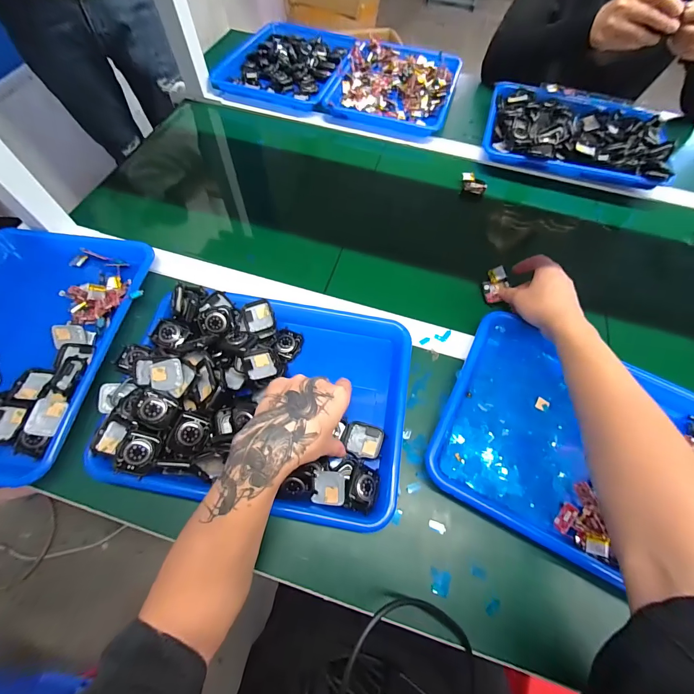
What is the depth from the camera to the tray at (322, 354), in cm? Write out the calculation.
Opposite edges: (84, 451), (395, 509)
Real span across the view ≈ 37.8 cm
Apparent span = √((395 - 84)² + (509 - 451)²) = 316 px
Focal length ≈ 330 px
Depth = focal length × real span / apparent span = 330 × 37.8 / 316 = 39.5 cm
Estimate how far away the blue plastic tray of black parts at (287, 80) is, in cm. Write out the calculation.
Opposite edges: (212, 70), (338, 70)
Real span across the view ≈ 29.7 cm
Apparent span = 338 - 212 = 126 px
Depth = focal length × real span / apparent span = 330 × 29.7 / 126 = 77.8 cm
